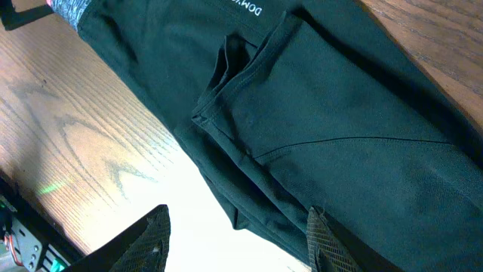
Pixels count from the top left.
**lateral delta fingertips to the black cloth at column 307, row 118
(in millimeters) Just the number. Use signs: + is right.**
59

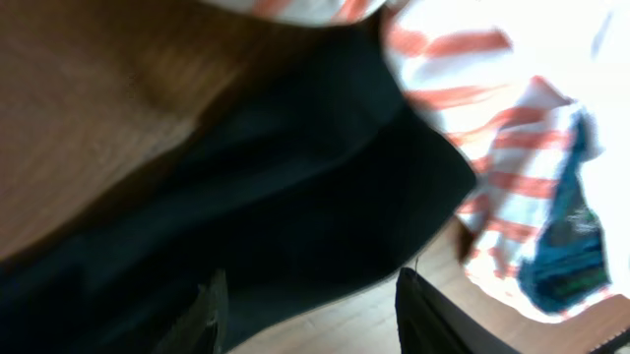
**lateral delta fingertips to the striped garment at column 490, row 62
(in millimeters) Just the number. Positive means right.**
70

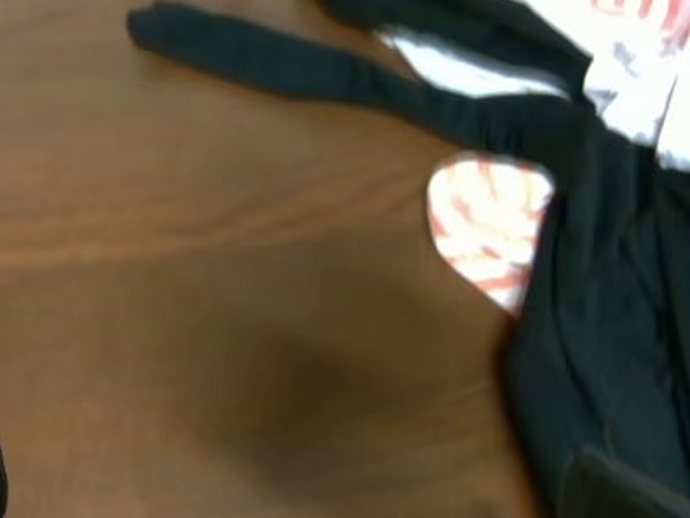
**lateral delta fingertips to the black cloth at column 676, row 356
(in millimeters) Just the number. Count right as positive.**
224

